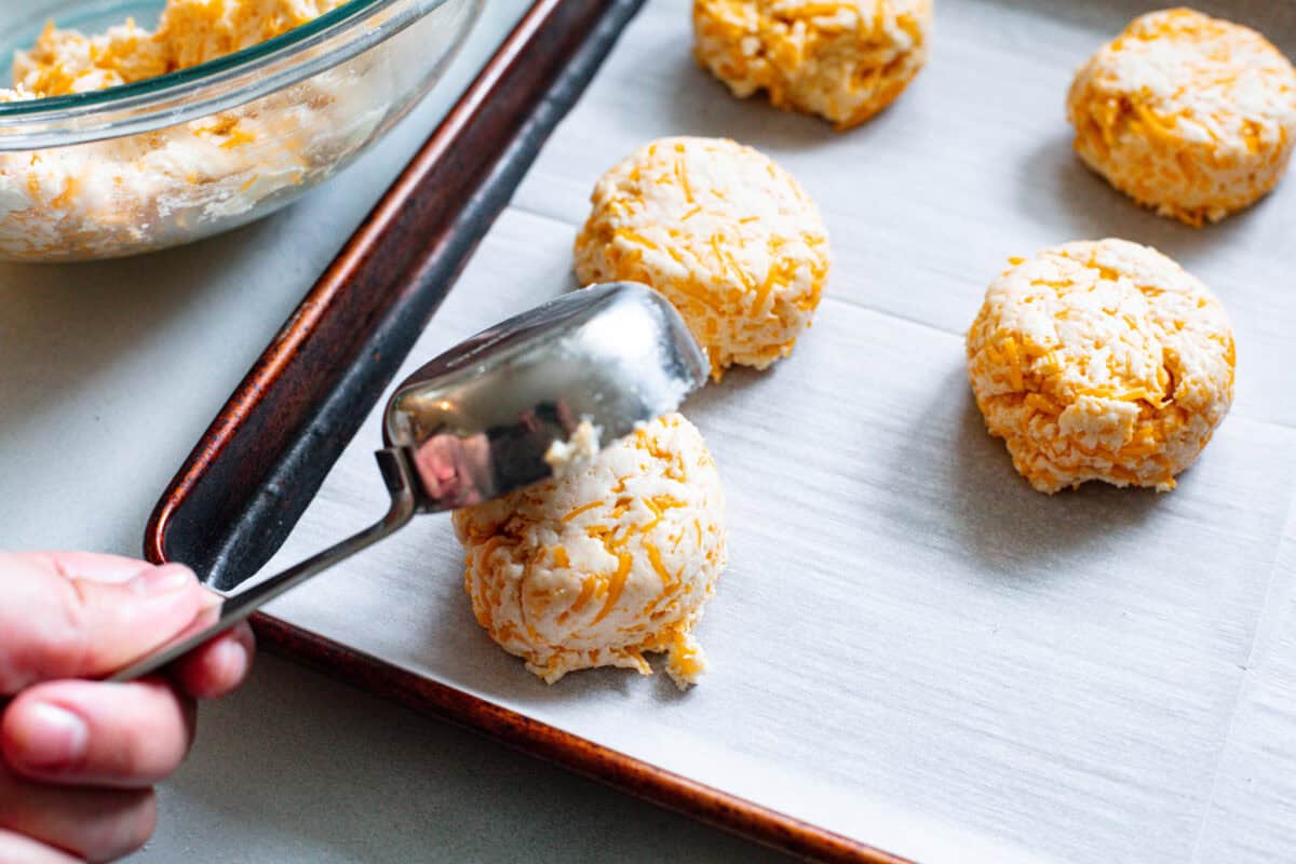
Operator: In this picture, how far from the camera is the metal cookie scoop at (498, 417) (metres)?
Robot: 0.38
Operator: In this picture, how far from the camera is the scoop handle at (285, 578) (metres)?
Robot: 0.36
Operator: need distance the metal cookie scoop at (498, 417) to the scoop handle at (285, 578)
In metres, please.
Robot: 0.06
